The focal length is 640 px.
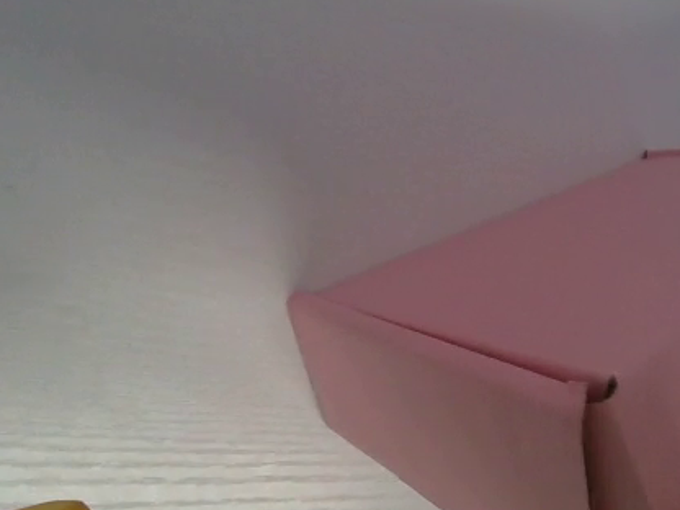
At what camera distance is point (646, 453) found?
8.1 centimetres

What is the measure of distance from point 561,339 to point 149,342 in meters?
0.10

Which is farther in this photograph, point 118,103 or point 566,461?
point 118,103

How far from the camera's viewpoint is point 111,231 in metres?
0.15

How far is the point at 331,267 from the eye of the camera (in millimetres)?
177

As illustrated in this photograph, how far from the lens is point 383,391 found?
0.13m

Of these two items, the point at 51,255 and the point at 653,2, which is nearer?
the point at 51,255

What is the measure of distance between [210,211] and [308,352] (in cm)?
4.4

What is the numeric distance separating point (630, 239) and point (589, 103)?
0.10 metres

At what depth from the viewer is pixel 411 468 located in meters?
0.14

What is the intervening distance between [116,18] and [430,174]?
0.296ft

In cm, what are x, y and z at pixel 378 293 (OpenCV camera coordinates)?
(0.9, 0.9, 15.4)

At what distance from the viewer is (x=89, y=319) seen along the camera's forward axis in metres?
0.15

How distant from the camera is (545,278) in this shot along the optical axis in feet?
0.42

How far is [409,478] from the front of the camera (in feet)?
0.46

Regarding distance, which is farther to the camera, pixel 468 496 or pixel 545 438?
pixel 468 496

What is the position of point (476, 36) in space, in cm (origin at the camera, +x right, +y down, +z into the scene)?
(4.0, -6.4, 19.0)

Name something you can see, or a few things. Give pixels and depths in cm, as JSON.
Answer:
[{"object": "box", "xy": [674, 366], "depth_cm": 8.4}]
